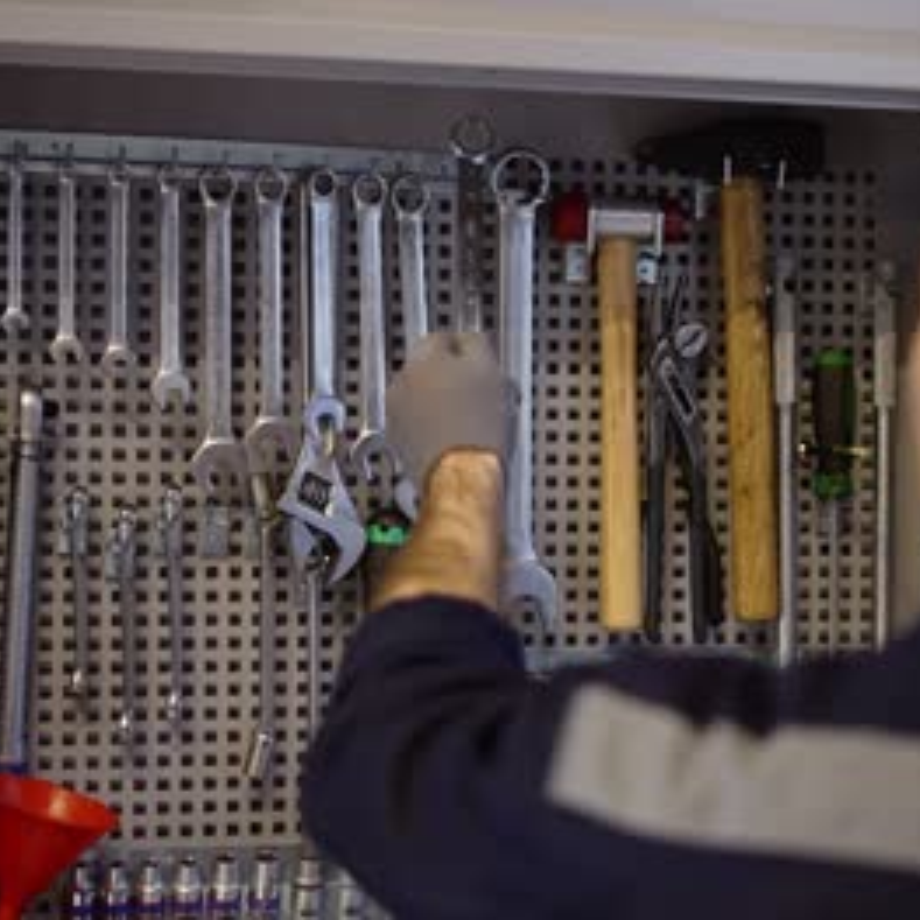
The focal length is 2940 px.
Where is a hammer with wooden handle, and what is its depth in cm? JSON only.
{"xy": [746, 327], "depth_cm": 205.7}
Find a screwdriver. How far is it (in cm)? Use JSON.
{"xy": [834, 460], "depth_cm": 208.9}
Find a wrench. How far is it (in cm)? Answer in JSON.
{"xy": [519, 372], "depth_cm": 201.0}
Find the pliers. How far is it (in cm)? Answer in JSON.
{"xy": [687, 456], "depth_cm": 206.5}
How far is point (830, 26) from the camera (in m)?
1.86
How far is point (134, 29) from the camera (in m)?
1.75
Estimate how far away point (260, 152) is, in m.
2.03
